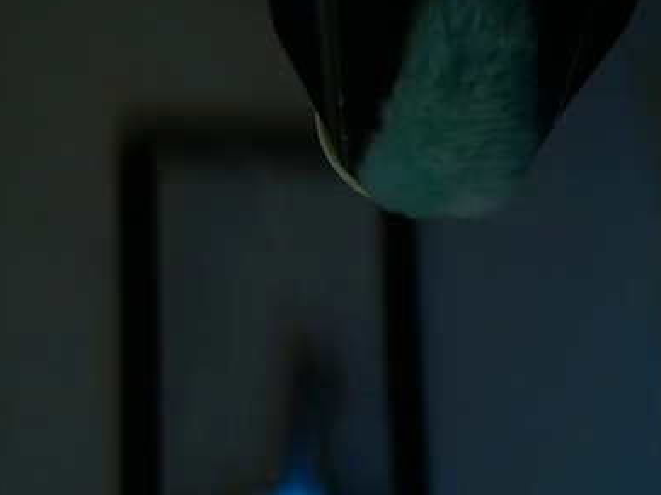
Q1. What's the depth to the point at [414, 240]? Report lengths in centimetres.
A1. It's 19.8cm away.

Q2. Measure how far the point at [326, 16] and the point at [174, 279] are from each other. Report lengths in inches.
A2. Roughly 5.1in.

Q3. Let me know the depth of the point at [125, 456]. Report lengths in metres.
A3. About 0.182m.

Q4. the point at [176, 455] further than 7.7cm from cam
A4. Yes.

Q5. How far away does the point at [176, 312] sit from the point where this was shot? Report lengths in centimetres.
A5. 19.0cm, roughly.

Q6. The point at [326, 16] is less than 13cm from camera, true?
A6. Yes.

